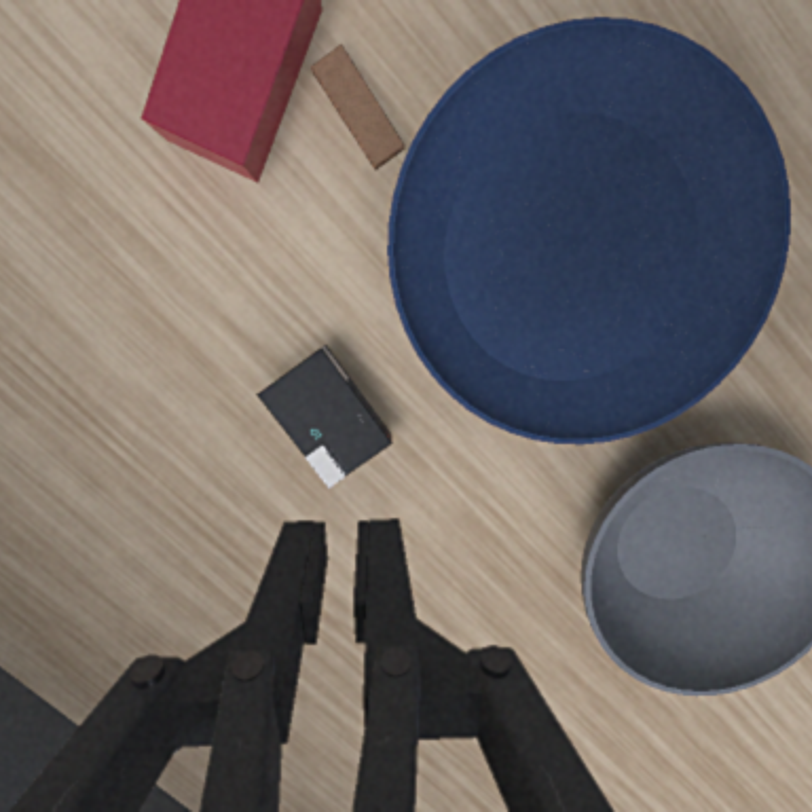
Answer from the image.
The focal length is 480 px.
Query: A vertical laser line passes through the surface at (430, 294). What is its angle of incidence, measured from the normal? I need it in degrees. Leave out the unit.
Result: 33
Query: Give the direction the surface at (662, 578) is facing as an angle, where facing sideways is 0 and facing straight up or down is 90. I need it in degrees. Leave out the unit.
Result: 90
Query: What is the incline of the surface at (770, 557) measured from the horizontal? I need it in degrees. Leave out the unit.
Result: 36
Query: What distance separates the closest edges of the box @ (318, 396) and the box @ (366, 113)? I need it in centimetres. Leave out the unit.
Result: 9.6
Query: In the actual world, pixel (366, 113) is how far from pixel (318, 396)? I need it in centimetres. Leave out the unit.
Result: 14.6
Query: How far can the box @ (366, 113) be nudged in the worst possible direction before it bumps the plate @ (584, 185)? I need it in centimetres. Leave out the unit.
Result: 1.6
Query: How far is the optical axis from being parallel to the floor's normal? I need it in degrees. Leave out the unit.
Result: 11
